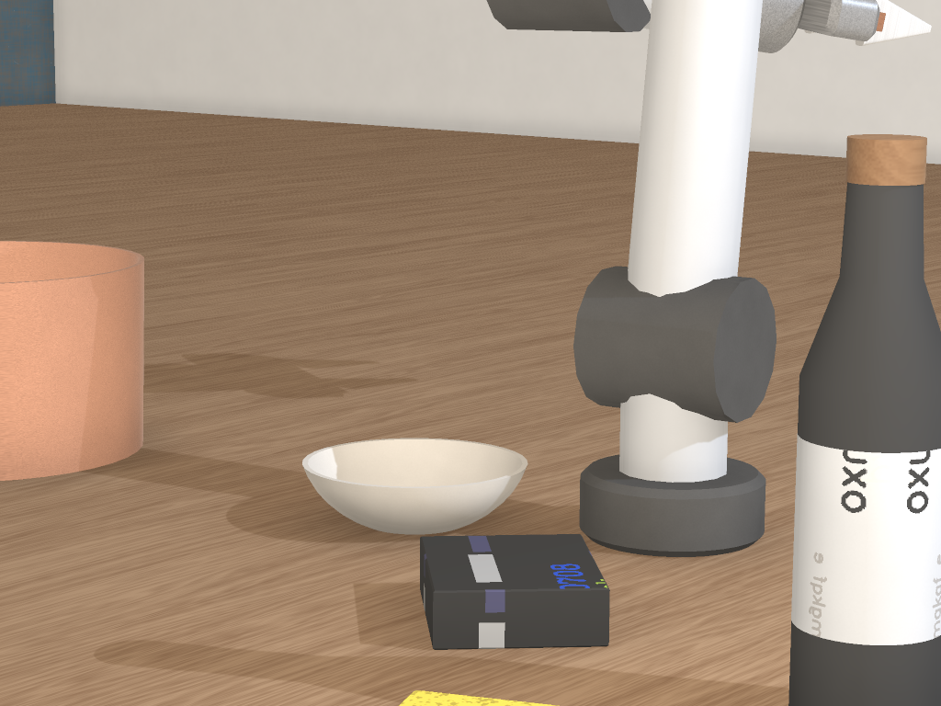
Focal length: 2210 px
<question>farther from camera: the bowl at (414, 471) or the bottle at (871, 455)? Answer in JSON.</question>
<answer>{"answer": "bowl"}</answer>
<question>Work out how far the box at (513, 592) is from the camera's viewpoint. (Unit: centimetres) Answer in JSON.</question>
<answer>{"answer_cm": 96}</answer>
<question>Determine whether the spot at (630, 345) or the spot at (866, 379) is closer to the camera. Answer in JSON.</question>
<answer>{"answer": "spot at (866, 379)"}</answer>
